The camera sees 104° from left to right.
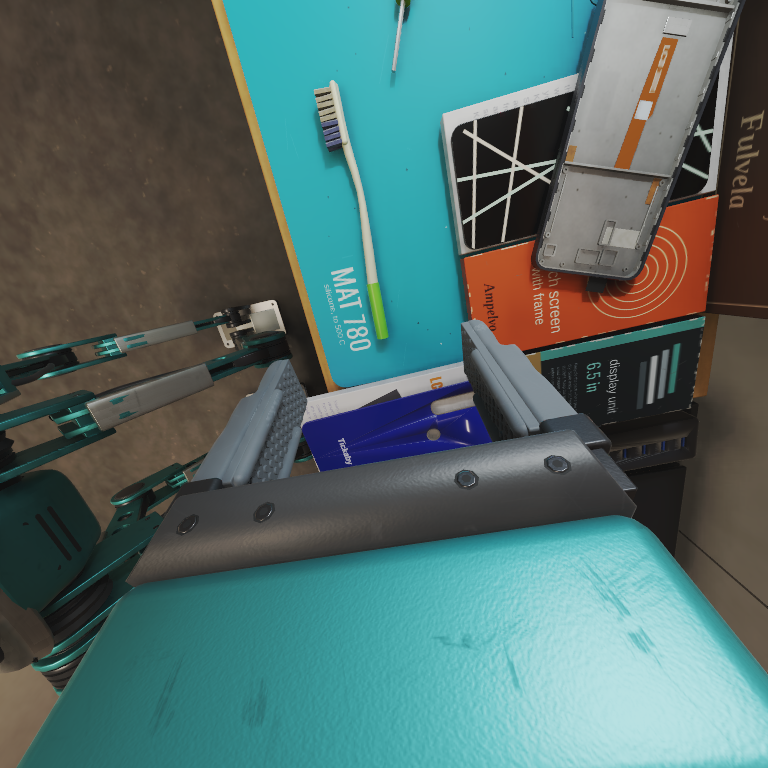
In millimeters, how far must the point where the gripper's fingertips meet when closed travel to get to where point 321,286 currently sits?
116

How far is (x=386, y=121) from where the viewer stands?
199 millimetres

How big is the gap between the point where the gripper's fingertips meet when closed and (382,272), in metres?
0.11

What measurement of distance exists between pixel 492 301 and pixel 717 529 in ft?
1.29

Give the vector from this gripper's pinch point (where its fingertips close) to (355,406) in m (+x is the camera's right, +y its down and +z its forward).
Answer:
(-0.022, 0.030, 0.105)

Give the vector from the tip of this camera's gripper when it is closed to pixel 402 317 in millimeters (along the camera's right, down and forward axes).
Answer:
(18, -44, 89)

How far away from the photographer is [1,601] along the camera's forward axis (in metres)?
0.27

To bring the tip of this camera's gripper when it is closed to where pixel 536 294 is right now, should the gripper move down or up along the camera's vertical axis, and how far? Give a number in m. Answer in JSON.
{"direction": "up", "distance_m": 0.057}

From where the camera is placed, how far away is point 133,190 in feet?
2.73

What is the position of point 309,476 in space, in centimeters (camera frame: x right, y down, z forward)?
(-1.7, 2.2, 6.9)

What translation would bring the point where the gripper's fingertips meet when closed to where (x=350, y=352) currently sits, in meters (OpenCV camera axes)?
(-0.026, -0.017, 0.100)

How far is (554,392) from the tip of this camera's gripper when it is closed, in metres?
0.09

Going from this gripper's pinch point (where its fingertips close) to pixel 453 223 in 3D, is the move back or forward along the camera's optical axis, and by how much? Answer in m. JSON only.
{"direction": "forward", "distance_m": 0.066}

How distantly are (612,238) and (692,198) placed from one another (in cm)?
6.9

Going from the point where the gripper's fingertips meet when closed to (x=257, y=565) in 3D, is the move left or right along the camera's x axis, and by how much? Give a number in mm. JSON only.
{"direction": "left", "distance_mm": 21}

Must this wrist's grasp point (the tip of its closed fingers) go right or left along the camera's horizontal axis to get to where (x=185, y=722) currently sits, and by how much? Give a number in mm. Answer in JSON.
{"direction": "left", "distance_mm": 23}

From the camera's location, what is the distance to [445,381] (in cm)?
24.9

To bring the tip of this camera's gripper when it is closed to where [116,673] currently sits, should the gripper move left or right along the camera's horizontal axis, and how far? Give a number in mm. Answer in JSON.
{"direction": "left", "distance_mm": 37}

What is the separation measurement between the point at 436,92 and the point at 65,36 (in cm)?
117.2

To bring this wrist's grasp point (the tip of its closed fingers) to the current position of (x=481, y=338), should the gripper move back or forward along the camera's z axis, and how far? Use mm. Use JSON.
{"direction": "back", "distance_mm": 29}
